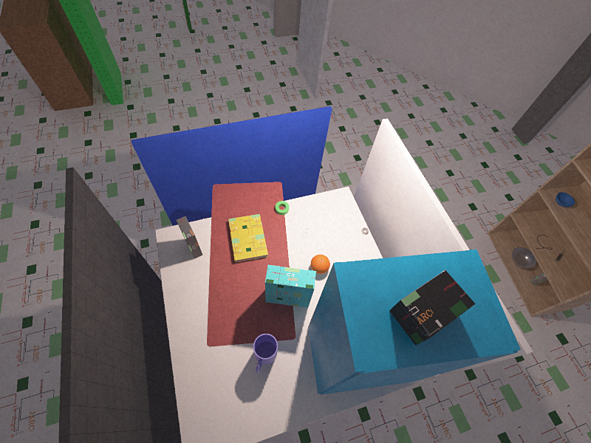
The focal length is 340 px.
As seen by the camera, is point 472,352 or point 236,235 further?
point 236,235

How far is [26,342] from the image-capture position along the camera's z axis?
192.3 cm

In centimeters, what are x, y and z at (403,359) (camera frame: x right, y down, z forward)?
(20.1, 25.6, 62.6)

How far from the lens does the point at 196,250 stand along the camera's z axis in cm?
126.1

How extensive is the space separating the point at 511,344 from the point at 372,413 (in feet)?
4.764

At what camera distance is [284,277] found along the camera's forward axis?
1.072 metres

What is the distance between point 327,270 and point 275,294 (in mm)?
236

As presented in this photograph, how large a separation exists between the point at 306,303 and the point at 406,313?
61.0cm

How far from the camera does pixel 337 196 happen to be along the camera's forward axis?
150.2 cm

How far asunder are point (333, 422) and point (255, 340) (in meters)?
1.090

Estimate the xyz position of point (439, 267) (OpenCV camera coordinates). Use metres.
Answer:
(0.310, 0.100, 0.727)

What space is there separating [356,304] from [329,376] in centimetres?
30.0

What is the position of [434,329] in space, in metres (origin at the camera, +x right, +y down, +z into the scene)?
(0.242, 0.189, 0.589)

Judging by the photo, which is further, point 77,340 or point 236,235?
point 236,235

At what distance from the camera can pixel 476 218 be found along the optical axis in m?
2.565

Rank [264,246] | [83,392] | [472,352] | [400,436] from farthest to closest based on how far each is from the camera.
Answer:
1. [400,436]
2. [264,246]
3. [83,392]
4. [472,352]

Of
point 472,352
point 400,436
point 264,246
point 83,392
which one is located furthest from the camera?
point 400,436

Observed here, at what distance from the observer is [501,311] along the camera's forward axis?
68.5 centimetres

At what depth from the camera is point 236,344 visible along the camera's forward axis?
45.43 inches

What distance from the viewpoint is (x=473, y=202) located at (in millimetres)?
2638

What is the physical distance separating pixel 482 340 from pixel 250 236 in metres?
0.894

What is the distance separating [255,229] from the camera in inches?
53.58

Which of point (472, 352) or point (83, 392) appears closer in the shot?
point (472, 352)
